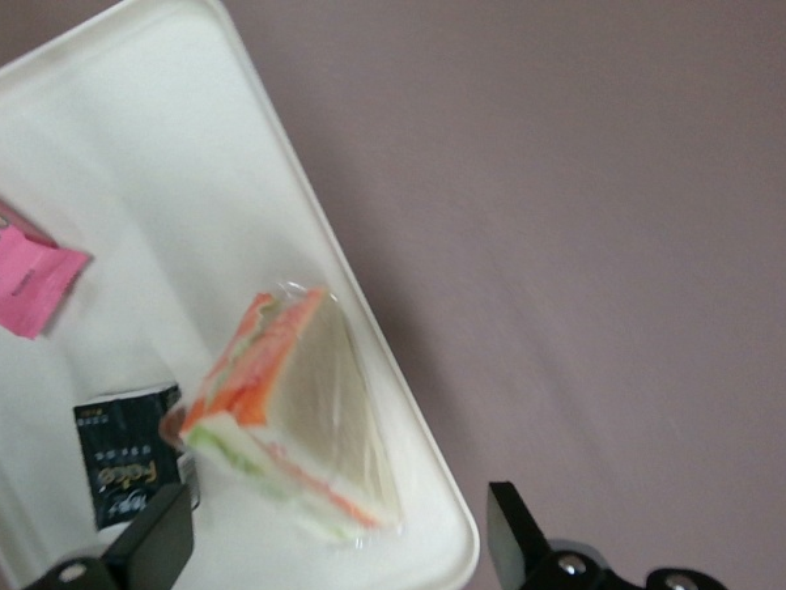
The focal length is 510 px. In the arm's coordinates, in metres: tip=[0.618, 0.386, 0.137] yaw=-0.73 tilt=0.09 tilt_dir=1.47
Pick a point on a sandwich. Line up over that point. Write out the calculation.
Sandwich: pixel (294, 416)
Spot straight below the gripper: (373, 392)
Offset right in the picture ~ -0.026 m
Offset up in the picture ~ 0.009 m, after correcting for the viewing angle (in raw pixels, the point is below the landing spot)
Picture right, in the arm's axes = (cos(yaw), sin(yaw)) = (cos(-0.73), sin(-0.73)) = (0.745, -0.667)
Picture up, in the arm's axes = (-sin(yaw), cos(yaw)) = (0.667, 0.745)
Move = offset right * picture right + offset up * picture up = -0.026 * (0.745, -0.667) + 0.009 * (0.667, 0.745) = (-0.013, 0.024) m
Target = tip + move = (0.618, 0.386) + (-0.013, 0.024) = (0.605, 0.410) m
Distance to move = sqrt((-0.013)**2 + 0.024**2) = 0.027 m
Lined up before moving (within 0.02 m)? 0.027 >= 0.02, so no
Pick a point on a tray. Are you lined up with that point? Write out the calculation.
Tray: pixel (120, 158)
Spot straight below the gripper: (373, 392)
Offset right in the picture ~ -0.145 m
Offset up in the picture ~ 0.138 m
Picture right, in the arm's axes = (cos(yaw), sin(yaw)) = (cos(-0.73), sin(-0.73)) = (0.745, -0.667)
Picture up, in the arm's axes = (-sin(yaw), cos(yaw)) = (0.667, 0.745)
Move = offset right * picture right + offset up * picture up = -0.145 * (0.745, -0.667) + 0.138 * (0.667, 0.745) = (-0.016, 0.200) m
Target = tip + move = (0.618, 0.386) + (-0.016, 0.200) = (0.602, 0.586) m
Distance to move = sqrt((-0.016)**2 + 0.200**2) = 0.201 m
Lined up (within 0.02 m)? 0.201 >= 0.02, so no
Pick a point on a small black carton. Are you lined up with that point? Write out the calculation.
Small black carton: pixel (126, 453)
Spot straight below the gripper: (373, 392)
Offset right in the picture ~ -0.134 m
Offset up in the picture ~ -0.027 m
Picture right, in the arm's axes = (cos(yaw), sin(yaw)) = (cos(-0.73), sin(-0.73)) = (0.745, -0.667)
Picture up, in the arm's axes = (-sin(yaw), cos(yaw)) = (0.667, 0.745)
Move = offset right * picture right + offset up * picture up = -0.134 * (0.745, -0.667) + (-0.027) * (0.667, 0.745) = (-0.118, 0.069) m
Target = tip + move = (0.618, 0.386) + (-0.118, 0.069) = (0.500, 0.455) m
Distance to move = sqrt((-0.118)**2 + 0.069**2) = 0.137 m
Lined up (within 0.02 m)? 0.137 >= 0.02, so no
